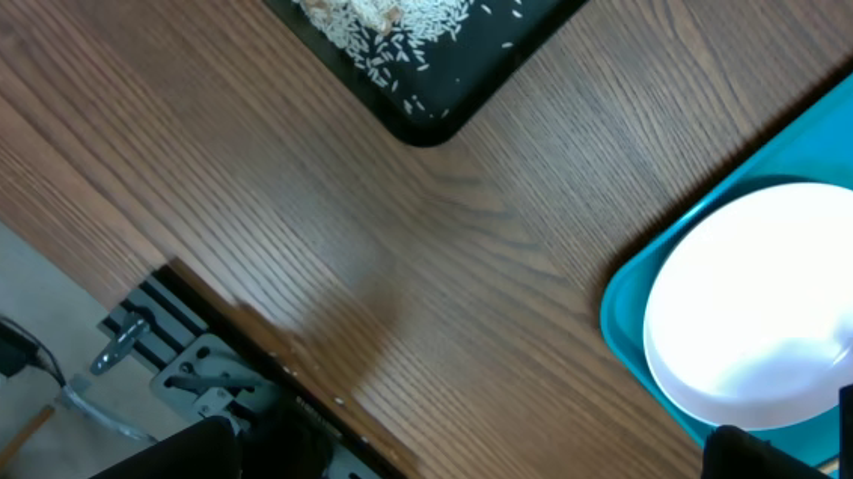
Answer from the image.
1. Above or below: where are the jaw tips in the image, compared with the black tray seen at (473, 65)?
The jaw tips appear below the black tray seen at (473, 65) in the image.
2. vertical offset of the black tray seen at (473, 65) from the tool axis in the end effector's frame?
Shift 5.5 cm up.
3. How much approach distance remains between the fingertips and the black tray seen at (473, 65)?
Roughly 25.2 cm ahead of the tips.
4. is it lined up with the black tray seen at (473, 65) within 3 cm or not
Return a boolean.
false
